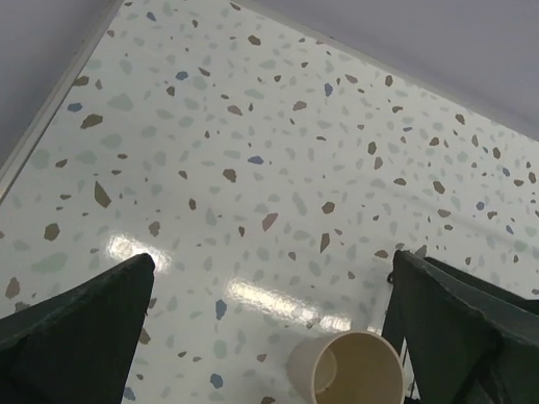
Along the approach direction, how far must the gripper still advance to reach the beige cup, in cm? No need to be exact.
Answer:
Approximately 6 cm
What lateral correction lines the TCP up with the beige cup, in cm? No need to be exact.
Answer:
Right 6 cm
